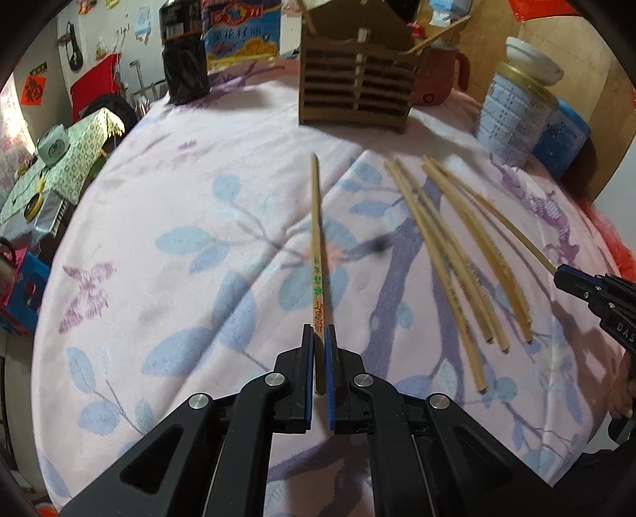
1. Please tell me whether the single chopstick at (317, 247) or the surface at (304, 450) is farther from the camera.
single chopstick at (317, 247)
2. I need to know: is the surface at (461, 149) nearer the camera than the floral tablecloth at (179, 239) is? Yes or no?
No.
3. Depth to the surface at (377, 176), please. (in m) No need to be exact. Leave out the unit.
0.22
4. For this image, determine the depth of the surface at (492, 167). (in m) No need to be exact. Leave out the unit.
0.28
